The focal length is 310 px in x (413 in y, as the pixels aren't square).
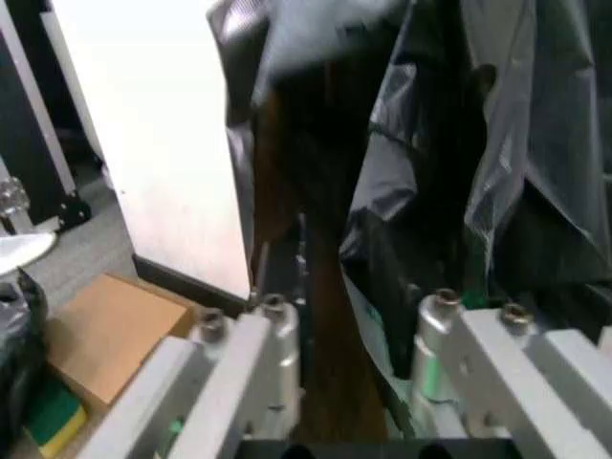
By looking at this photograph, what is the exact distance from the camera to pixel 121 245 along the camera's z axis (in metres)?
0.96

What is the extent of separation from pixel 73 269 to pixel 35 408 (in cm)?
43.9

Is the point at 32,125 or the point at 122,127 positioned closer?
the point at 122,127

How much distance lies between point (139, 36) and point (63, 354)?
46.1 centimetres

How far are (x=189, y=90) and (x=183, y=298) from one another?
383 millimetres

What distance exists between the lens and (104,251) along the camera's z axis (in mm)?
939

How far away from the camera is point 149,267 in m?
0.78

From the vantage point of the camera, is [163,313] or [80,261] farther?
[80,261]

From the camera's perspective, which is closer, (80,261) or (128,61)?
(128,61)

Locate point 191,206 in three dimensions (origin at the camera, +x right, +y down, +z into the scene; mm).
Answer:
(-215, -38, 600)

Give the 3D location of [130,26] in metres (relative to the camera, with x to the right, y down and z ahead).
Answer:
(-0.287, -0.258, 0.512)

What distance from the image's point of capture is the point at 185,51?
47.0cm

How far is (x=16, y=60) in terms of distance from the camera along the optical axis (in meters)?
0.87

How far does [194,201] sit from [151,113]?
0.14m

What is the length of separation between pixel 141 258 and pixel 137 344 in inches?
10.40

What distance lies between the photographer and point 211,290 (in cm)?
66.7

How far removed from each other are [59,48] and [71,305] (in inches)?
24.60

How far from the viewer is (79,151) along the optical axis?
1307mm

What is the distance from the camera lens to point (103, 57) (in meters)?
0.58

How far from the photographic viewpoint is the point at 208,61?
0.45 metres

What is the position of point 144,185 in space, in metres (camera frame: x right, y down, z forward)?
(-0.337, -0.076, 0.661)
